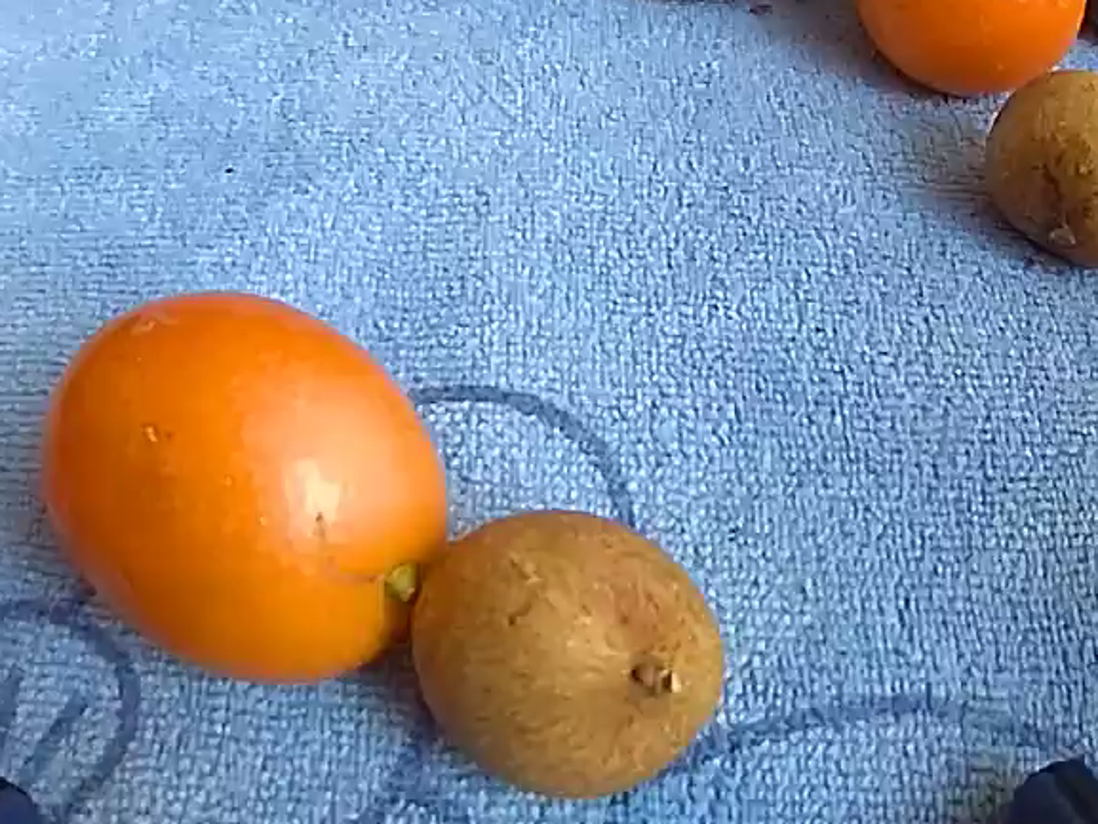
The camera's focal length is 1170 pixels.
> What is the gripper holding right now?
The gripper does not appear to be holding anything.
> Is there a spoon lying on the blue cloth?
No, there is no spoon in view.
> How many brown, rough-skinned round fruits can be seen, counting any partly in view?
There are two brown fruits in view.
> Confirm or deny: the small brown fruit seen at (568, 651) is wider than 60 mm.
no
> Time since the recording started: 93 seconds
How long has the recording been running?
93 seconds
